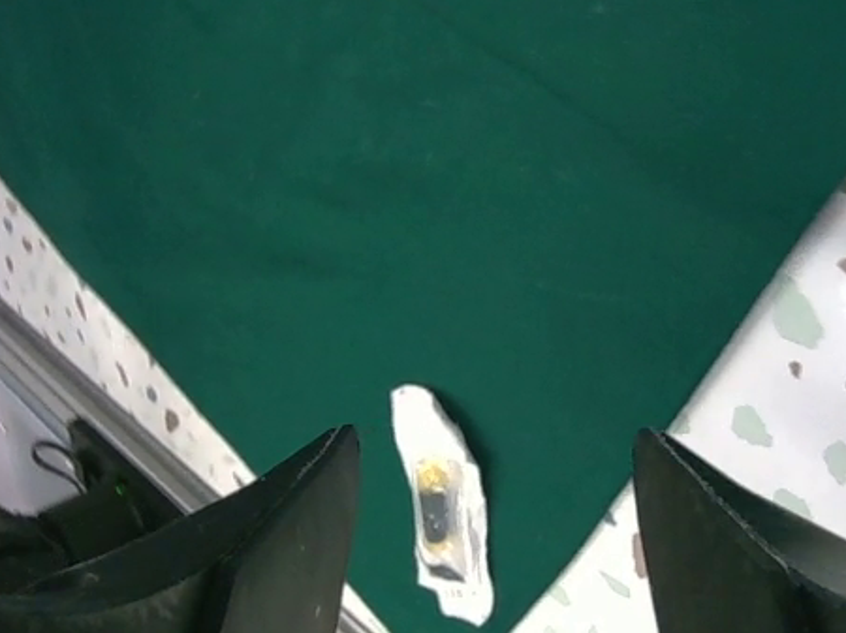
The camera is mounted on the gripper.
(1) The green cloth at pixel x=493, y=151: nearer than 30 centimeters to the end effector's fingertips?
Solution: yes
